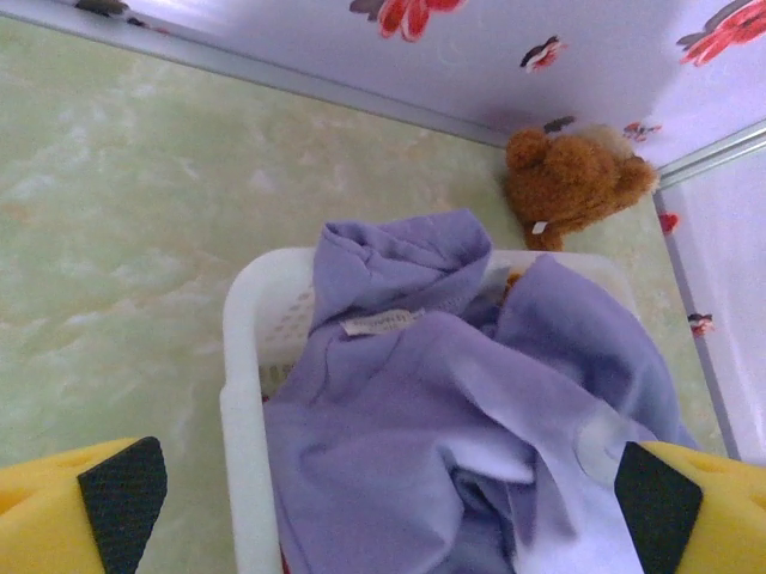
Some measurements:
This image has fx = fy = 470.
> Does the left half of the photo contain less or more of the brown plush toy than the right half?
less
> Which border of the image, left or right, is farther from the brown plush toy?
left
